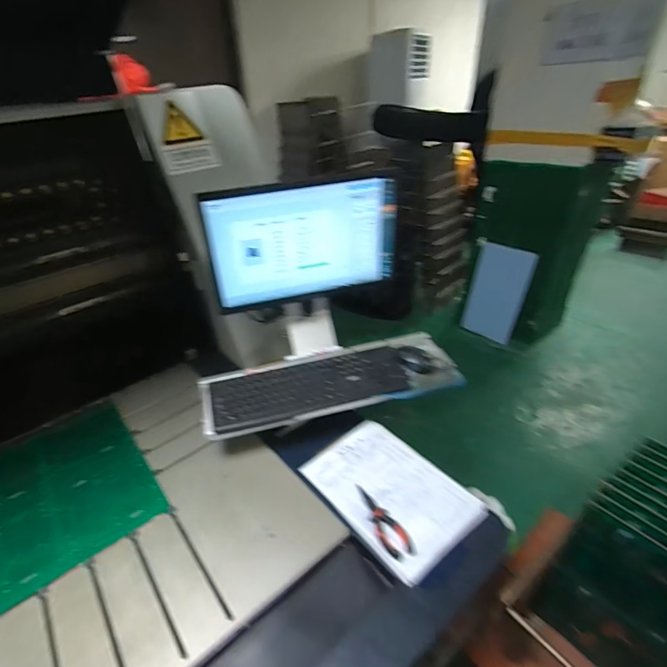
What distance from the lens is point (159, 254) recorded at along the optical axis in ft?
4.367

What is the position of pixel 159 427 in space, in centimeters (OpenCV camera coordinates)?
(-43.6, 23.5, 91.9)

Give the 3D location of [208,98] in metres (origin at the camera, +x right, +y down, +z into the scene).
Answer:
(-0.349, -0.645, 1.079)

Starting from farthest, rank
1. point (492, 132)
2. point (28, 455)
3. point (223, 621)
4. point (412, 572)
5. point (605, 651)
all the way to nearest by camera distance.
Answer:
point (492, 132)
point (28, 455)
point (605, 651)
point (412, 572)
point (223, 621)

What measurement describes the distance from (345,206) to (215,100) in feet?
1.852

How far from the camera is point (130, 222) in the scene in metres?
1.229

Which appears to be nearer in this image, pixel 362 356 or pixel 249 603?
pixel 249 603

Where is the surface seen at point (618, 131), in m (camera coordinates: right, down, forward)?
(1.376, -0.978, 2.063)

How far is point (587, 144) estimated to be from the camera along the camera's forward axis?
2.126 metres

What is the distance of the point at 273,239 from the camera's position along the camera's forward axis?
844 millimetres

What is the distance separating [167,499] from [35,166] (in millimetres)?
1657

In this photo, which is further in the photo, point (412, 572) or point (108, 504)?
point (108, 504)

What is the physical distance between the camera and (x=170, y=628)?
1.846ft

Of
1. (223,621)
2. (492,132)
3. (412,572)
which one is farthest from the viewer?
(492,132)

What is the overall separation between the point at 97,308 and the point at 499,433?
185.0 centimetres

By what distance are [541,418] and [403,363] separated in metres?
1.854

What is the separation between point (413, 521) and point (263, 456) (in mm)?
338

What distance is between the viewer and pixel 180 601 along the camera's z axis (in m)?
0.596

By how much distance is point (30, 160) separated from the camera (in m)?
1.594

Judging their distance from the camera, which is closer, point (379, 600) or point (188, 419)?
point (379, 600)

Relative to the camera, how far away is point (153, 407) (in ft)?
3.181

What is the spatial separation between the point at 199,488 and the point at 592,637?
82.7cm

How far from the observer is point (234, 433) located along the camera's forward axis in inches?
31.24
